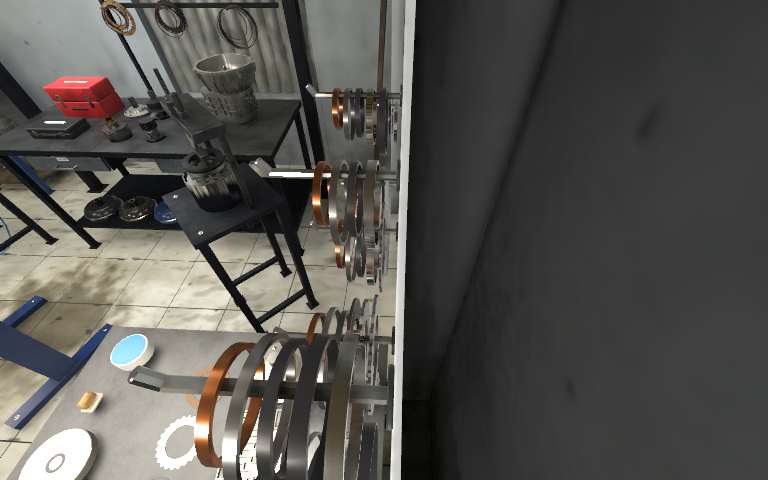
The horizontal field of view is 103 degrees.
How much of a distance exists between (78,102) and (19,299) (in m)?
1.44

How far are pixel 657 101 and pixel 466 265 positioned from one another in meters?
0.59

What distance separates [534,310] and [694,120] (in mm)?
298

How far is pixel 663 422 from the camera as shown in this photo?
9.00 inches

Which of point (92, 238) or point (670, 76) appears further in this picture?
point (92, 238)

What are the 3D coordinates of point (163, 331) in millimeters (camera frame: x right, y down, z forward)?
(-724, 300, 1015)

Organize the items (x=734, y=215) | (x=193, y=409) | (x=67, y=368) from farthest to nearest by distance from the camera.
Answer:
1. (x=67, y=368)
2. (x=193, y=409)
3. (x=734, y=215)

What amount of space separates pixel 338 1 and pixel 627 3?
2.48 meters

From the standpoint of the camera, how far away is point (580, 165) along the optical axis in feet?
1.13

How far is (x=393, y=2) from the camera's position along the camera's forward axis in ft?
5.27

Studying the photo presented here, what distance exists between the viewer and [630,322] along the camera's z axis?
10.39 inches

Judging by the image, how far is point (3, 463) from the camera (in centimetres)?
153.1

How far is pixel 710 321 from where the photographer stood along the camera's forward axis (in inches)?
7.75

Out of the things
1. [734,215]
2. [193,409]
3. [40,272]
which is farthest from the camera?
[40,272]

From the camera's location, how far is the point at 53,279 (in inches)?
89.81

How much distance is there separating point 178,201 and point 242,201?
0.976 ft

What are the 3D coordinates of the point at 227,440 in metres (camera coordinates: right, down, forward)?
(-0.067, 0.085, 0.132)

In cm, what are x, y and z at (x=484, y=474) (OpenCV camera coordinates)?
(21.4, 49.9, 65.9)

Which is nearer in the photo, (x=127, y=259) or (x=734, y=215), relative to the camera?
(x=734, y=215)

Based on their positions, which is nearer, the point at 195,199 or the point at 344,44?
the point at 195,199

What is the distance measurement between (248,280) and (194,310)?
0.38 m

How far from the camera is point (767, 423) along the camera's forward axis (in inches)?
6.51

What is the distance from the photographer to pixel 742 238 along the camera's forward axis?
180mm
